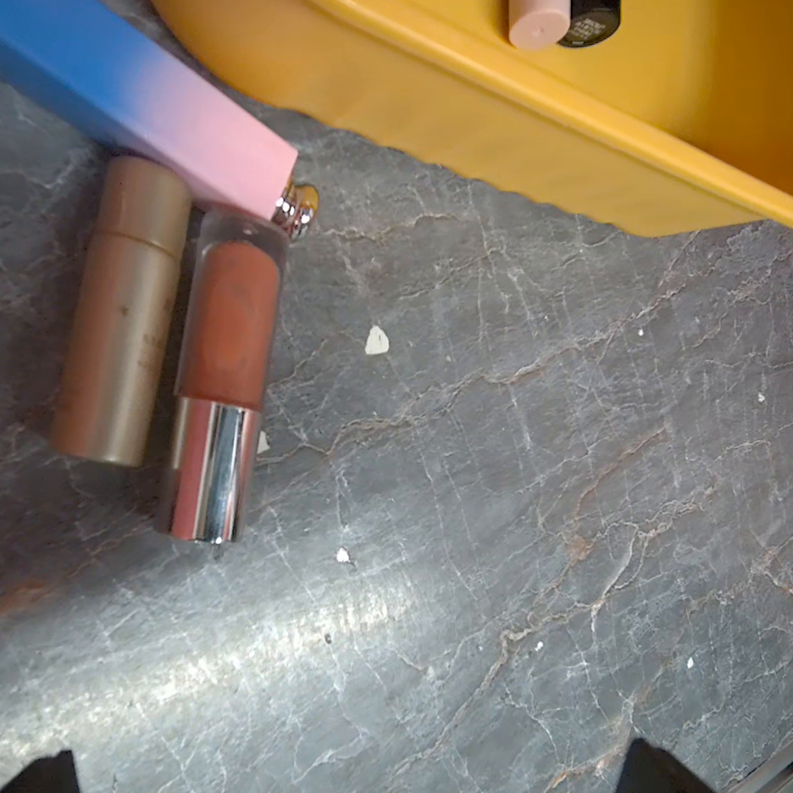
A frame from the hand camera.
**Which vertical direction in the image is the matte tan tube at 120,313 from the square blue-to-pink tube at 128,84? Answer up or down. Answer in JSON.**
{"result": "down"}

**Does the matte tan tube at 120,313 need to be pushed right or left to be horizontally centred in the photo? Answer in JSON.**
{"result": "right"}

